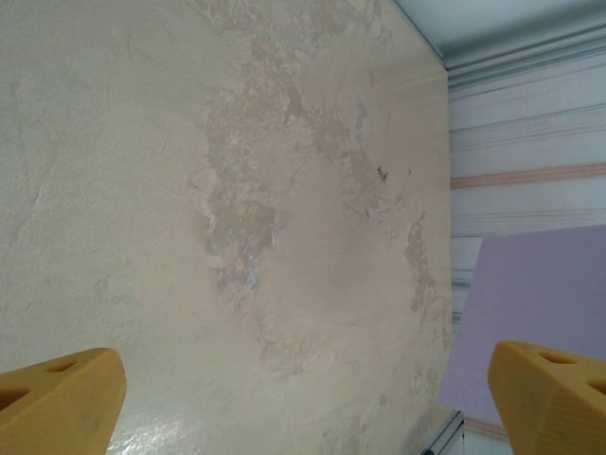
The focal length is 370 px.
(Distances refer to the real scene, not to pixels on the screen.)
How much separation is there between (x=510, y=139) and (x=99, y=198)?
0.79m

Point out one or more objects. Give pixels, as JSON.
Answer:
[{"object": "sheet", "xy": [540, 294]}]

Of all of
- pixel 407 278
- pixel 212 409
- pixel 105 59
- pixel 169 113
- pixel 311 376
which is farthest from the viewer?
pixel 407 278

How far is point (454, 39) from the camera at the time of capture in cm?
77.9

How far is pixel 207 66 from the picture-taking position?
283 mm

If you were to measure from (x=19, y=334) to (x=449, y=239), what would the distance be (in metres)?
0.72

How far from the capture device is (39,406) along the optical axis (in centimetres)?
6.6

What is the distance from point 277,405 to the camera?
1.096ft

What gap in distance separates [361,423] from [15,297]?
1.326 feet

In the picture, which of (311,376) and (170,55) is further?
(311,376)

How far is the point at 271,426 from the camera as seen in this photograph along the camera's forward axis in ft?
1.07

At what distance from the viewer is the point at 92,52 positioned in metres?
0.22

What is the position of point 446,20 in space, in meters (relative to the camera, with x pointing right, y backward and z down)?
(0.290, -0.719, -0.402)

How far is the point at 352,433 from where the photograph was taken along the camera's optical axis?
1.427 feet

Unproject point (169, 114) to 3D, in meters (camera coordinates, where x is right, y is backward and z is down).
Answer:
(-0.090, -0.255, -0.077)

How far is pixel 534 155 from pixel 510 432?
0.79 meters

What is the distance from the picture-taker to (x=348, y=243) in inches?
17.33

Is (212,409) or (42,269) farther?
(212,409)
